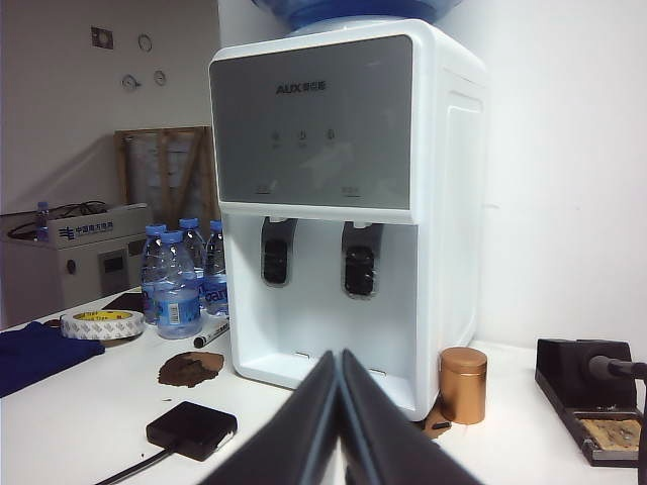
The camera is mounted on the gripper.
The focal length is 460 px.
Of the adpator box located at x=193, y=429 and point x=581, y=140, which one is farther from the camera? point x=581, y=140
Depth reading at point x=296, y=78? 441 mm
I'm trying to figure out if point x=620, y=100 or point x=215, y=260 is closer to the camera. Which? point x=620, y=100
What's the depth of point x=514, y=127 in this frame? 591 mm
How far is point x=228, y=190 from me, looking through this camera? 506 mm
